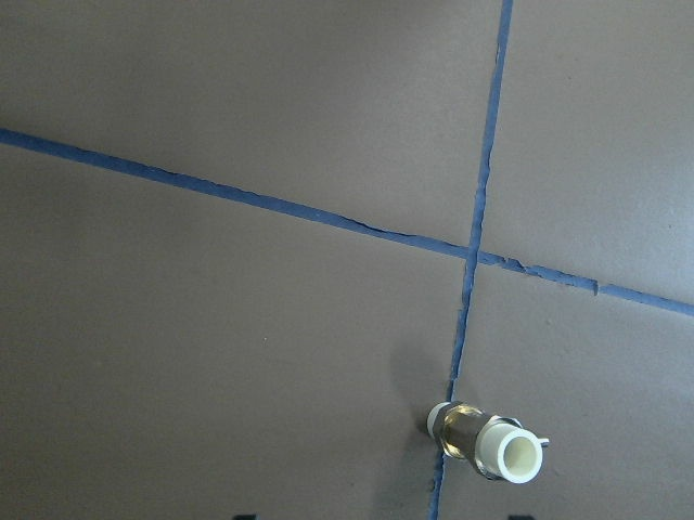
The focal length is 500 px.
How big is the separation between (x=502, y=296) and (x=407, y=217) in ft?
0.350

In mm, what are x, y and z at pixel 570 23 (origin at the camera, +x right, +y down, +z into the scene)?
(211, -227, 476)

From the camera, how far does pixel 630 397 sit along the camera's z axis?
45.1 cm

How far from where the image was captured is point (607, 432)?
17.35 inches

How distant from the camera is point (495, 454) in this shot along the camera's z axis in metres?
0.306

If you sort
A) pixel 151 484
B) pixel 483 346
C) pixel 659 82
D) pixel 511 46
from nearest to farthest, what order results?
pixel 151 484 < pixel 483 346 < pixel 511 46 < pixel 659 82

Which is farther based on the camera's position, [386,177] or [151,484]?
[386,177]

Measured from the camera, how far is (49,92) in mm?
349

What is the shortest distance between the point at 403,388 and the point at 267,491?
12.6cm

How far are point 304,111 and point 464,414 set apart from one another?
260 millimetres

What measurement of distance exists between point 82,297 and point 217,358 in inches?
3.90

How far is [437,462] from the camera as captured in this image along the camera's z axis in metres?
0.397

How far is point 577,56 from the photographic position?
0.474 m

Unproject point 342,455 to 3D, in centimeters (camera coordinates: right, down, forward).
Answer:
(-0.4, 14.4, 37.7)

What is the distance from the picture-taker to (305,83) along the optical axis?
39.9 cm

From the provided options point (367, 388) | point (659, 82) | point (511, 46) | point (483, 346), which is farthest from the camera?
point (659, 82)

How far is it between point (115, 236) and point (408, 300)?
222mm

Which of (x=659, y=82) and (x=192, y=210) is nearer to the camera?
(x=192, y=210)

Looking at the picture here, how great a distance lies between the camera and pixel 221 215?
0.372 m

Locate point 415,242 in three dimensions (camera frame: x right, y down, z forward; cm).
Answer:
(5.6, -1.7, 41.1)

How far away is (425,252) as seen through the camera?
412mm

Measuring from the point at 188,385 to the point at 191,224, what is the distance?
0.114m

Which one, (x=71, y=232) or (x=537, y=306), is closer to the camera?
(x=71, y=232)
